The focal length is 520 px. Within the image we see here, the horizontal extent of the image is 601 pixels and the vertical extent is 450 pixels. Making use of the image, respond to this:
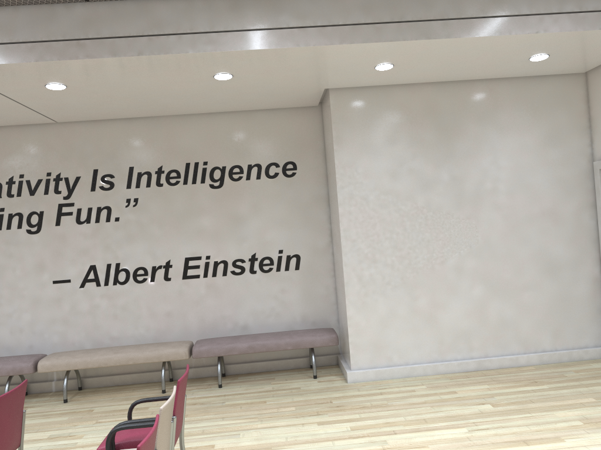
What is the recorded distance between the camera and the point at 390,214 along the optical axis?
625 centimetres

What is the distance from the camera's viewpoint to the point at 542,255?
6.37 m

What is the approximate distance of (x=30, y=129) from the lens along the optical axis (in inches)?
269

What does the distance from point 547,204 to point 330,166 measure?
2709 millimetres

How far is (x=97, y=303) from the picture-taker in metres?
6.87

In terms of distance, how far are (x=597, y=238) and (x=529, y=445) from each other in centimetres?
330

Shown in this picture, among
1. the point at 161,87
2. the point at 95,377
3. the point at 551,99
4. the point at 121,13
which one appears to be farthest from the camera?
the point at 95,377

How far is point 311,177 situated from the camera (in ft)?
23.1

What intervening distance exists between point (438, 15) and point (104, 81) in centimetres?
329

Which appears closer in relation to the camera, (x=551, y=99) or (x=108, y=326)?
(x=551, y=99)

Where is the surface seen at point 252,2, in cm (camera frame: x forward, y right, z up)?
(464, -43, 199)

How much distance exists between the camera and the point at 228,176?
22.9ft

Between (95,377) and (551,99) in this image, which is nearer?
(551,99)

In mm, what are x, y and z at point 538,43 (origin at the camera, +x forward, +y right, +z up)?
(5072, 2319, 1781)

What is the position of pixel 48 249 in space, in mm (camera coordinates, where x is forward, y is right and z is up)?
(6836, -3311, -321)

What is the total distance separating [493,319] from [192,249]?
3924 millimetres

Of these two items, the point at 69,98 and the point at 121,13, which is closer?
the point at 121,13

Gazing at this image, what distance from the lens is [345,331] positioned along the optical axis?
6.46 metres

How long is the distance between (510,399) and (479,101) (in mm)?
3447

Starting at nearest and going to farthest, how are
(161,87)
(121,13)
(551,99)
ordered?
1. (121,13)
2. (161,87)
3. (551,99)

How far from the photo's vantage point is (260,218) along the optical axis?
276 inches

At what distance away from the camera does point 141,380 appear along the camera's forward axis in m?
6.84

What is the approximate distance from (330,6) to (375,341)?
148 inches
